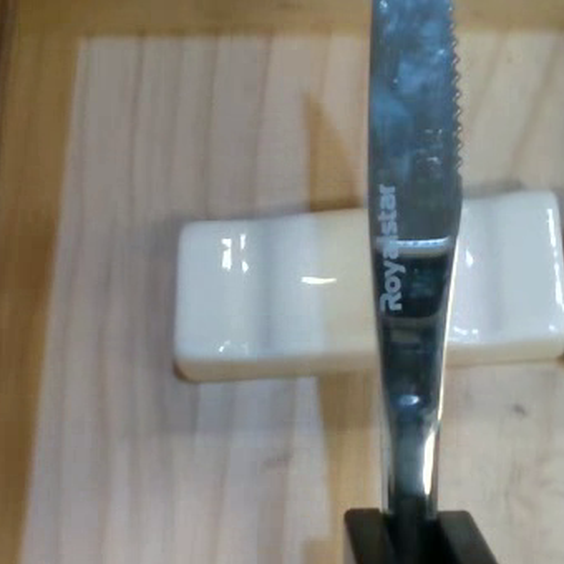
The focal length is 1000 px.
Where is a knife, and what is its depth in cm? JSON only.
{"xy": [417, 186], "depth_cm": 15.7}
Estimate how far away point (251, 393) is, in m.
0.288
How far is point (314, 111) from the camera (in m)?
0.298
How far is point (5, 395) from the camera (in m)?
0.301
